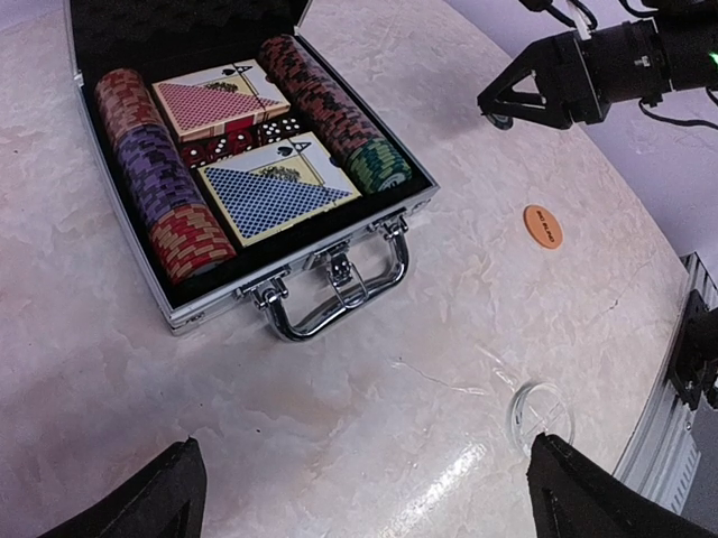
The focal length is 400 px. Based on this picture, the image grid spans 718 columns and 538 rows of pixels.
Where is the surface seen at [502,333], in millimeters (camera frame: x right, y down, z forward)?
(106, 48, 282)

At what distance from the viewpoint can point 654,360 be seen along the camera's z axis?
0.339m

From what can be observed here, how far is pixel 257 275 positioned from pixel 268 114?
0.140 metres

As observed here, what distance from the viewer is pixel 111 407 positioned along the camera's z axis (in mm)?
174

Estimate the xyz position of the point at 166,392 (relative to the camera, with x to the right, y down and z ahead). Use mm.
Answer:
(-105, 67, 190)

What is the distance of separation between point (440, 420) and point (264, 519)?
12.3cm

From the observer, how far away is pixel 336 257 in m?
0.231

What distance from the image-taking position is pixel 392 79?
38.9cm

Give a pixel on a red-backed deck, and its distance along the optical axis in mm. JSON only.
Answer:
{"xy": [213, 103], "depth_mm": 258}

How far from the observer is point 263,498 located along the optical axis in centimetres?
18.2

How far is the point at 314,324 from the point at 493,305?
5.64 inches

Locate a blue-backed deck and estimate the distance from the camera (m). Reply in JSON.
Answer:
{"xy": [275, 196], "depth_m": 0.239}

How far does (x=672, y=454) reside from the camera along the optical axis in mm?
287

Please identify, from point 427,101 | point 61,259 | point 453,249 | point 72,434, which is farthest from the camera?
point 427,101

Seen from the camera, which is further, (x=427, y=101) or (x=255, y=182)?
(x=427, y=101)

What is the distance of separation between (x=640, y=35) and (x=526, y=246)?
0.678ft

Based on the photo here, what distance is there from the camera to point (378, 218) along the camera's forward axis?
9.83 inches

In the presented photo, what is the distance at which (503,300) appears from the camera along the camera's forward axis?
298mm

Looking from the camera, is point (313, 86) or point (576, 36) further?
point (313, 86)
